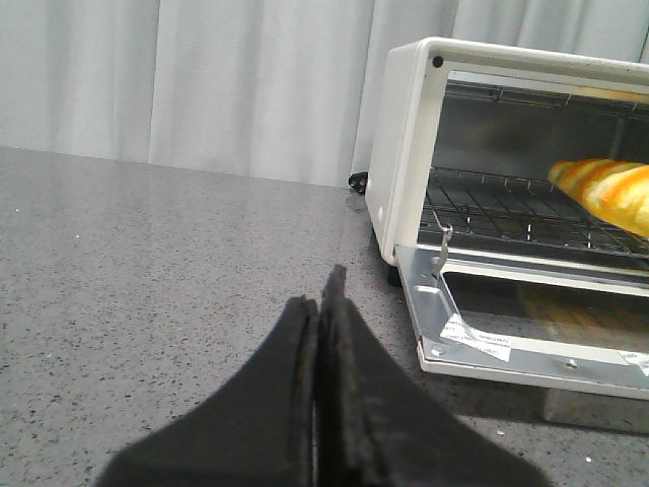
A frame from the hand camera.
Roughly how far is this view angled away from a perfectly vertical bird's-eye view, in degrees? about 71°
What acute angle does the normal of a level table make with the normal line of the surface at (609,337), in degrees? about 1°
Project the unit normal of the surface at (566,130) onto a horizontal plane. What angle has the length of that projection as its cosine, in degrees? about 1°
